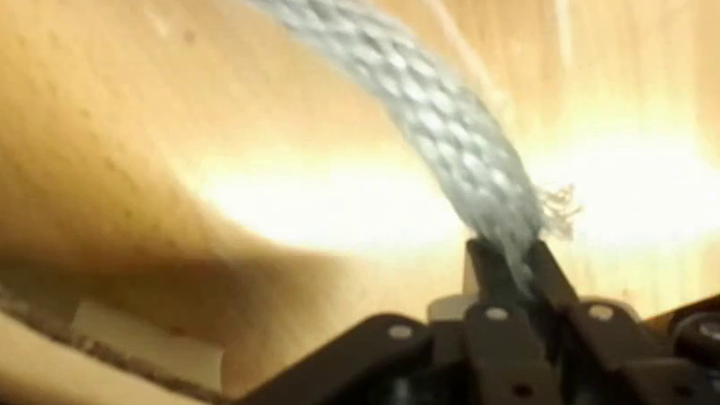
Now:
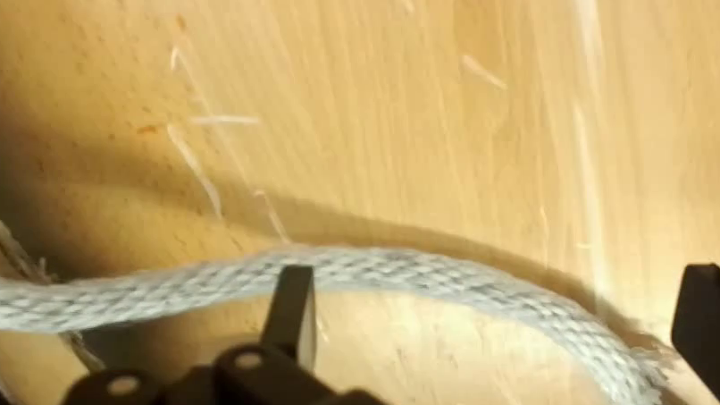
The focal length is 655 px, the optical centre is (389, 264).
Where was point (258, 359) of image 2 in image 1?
on the gripper
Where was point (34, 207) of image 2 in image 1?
out of view
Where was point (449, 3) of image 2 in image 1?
out of view
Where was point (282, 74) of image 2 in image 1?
out of view
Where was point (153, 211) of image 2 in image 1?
out of view
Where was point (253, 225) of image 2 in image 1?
out of view
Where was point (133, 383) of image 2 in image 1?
on the gripper
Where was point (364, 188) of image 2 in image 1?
out of view
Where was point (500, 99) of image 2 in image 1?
out of view
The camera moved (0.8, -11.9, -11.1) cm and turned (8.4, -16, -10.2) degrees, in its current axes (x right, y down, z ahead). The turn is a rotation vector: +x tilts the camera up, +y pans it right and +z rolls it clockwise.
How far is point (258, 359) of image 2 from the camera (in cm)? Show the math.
In image 1: it moves with the camera, so can't triangulate
Depth ≈ 10.9 cm
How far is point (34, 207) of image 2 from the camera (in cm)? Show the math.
In image 1: out of view, so can't triangulate
Depth ≈ 29.7 cm
